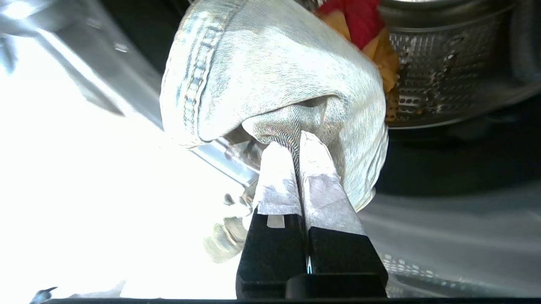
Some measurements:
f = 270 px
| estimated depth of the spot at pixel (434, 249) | 11.1 in |
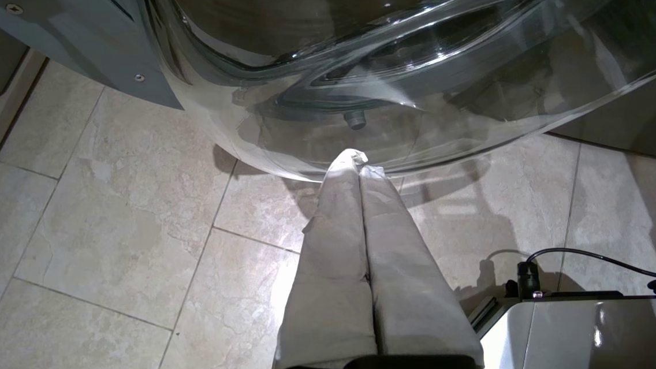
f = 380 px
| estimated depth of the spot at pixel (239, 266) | 28.2 in |
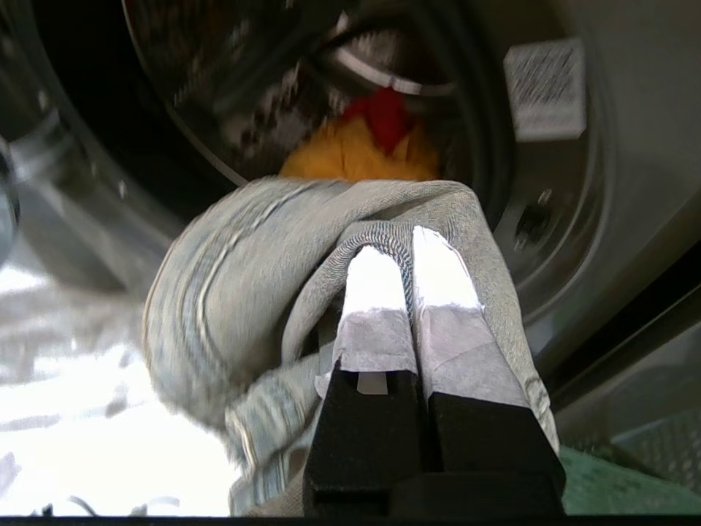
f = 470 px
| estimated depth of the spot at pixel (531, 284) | 16.1 in |
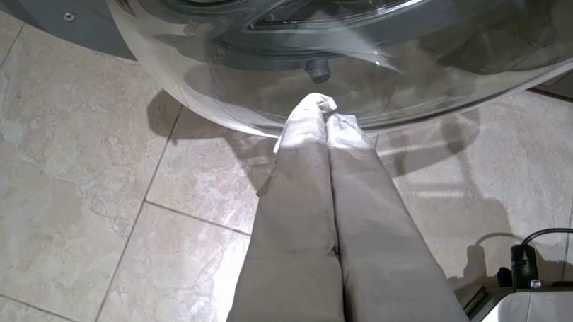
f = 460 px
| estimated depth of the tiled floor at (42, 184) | 29.8 in |
